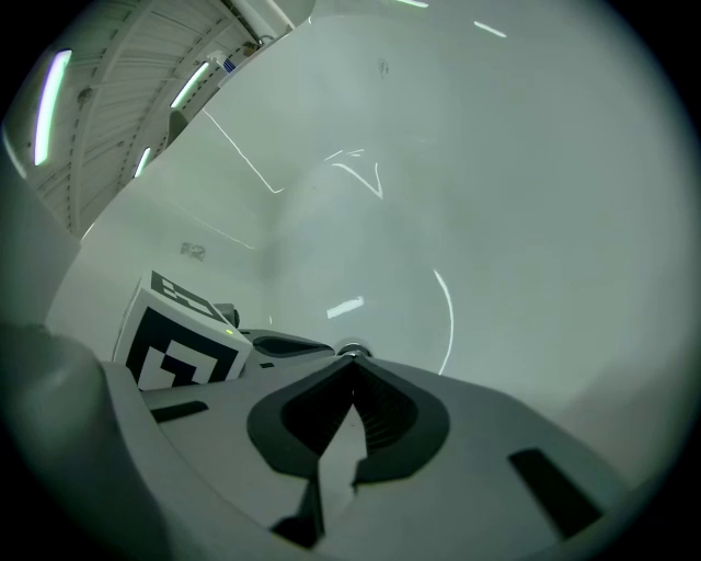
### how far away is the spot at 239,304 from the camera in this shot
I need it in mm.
324 millimeters

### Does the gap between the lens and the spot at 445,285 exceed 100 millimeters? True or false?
true

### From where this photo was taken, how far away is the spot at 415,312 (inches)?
8.5 inches

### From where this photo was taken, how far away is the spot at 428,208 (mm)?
237 millimeters

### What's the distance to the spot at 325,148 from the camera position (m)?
0.505 meters

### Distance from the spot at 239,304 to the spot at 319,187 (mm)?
394 millimeters

